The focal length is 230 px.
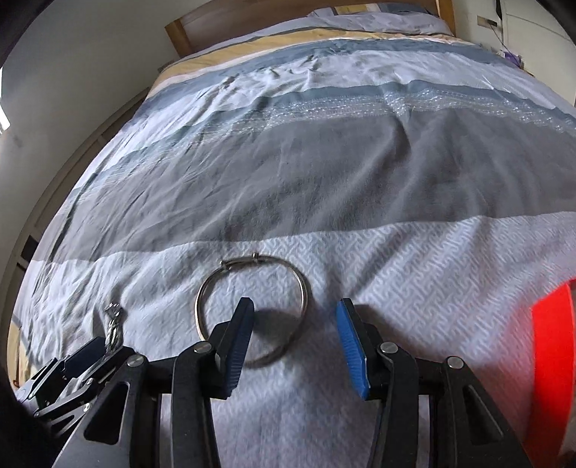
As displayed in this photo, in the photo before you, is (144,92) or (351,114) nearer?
(351,114)

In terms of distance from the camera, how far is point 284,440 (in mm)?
75

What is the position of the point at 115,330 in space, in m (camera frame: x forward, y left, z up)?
(0.138, 0.144, -0.077)

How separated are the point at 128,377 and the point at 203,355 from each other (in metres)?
0.029

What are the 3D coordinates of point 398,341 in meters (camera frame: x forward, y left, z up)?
(0.091, -0.052, -0.050)

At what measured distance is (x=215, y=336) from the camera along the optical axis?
0.271ft

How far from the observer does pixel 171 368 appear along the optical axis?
2.53 inches

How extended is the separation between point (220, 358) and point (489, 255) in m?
0.147

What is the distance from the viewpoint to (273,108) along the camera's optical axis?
0.277 metres

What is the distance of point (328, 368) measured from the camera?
0.308 feet

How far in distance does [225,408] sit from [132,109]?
1.998m

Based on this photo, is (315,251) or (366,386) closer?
(366,386)

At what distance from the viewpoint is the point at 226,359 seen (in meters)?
0.069

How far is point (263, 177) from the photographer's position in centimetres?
18.6

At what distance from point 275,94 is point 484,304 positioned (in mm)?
366

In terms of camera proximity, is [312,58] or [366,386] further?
[312,58]

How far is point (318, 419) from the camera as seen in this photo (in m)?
0.079

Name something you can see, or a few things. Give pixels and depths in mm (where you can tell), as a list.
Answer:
- silver bangle [303, 295]
- watch [113, 326]: 141 mm
- red jewelry box [554, 368]
